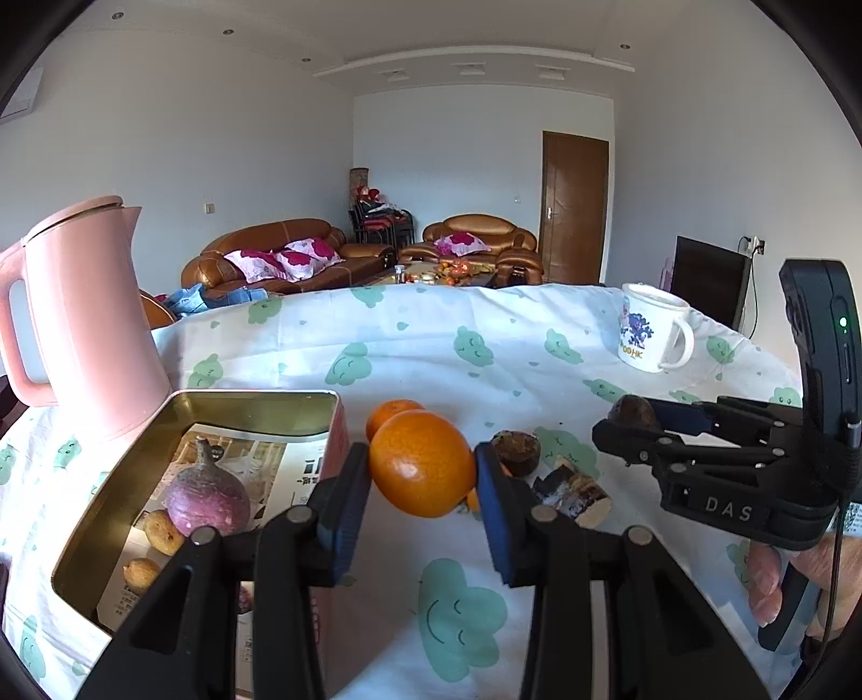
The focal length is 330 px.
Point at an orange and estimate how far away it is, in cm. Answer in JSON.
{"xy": [420, 460], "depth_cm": 10.2}
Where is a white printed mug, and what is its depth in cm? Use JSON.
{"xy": [653, 317], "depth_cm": 32.1}
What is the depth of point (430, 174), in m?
3.83
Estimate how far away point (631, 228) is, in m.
2.87
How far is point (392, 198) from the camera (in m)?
4.10
